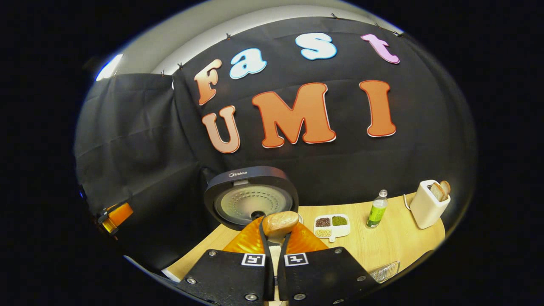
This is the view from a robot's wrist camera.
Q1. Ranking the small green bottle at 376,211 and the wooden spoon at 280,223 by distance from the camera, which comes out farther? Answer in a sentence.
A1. Comparing the small green bottle at 376,211 with the wooden spoon at 280,223, the object at greater depth is the small green bottle.

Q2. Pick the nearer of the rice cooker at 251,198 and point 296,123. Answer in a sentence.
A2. When the rice cooker at 251,198 and point 296,123 are compared by distance to the camera, the closer is the rice cooker at 251,198.

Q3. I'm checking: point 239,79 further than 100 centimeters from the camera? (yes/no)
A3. no

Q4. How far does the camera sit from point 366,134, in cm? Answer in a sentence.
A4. Point 366,134 has a depth from the camera of 53.3 centimeters.

